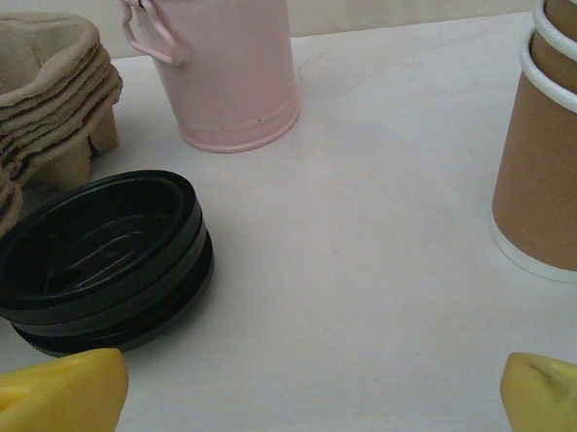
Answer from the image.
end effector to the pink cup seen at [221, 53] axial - 16 centimetres.
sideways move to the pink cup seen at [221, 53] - 5 centimetres left.
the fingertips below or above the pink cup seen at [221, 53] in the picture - Below.
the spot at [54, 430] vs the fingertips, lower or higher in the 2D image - Lower.
